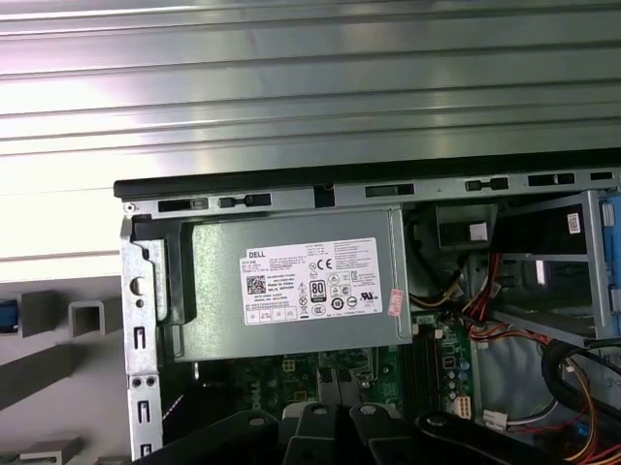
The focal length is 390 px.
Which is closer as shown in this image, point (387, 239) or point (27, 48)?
point (387, 239)

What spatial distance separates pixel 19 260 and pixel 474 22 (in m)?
0.51

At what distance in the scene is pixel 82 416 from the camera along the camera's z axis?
14.00 inches

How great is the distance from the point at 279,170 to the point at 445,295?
18.0cm

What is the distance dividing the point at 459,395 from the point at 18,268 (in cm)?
43.4

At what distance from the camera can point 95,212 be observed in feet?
1.22

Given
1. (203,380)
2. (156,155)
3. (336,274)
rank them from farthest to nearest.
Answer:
(156,155), (203,380), (336,274)

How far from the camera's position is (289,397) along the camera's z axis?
347 mm

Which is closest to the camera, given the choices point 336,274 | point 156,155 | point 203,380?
point 336,274

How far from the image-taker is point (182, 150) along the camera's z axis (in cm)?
37.6

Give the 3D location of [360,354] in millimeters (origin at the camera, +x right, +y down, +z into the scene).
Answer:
(45, 106, 348)

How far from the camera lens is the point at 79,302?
32.7cm

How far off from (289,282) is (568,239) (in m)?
0.18

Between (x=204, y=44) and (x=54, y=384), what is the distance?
0.36 m

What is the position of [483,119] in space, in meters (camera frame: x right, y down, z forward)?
(0.176, -0.120, 0.387)

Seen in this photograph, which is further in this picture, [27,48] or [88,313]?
[27,48]

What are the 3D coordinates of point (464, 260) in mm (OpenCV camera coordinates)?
(130, 19, 323)

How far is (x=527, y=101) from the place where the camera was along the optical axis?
1.276 feet

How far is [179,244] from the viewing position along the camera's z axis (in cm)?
20.8

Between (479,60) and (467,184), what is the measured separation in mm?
250

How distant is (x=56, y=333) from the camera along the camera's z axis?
35.8 cm

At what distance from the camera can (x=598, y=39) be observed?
0.40 meters

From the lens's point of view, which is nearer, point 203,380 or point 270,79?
point 203,380
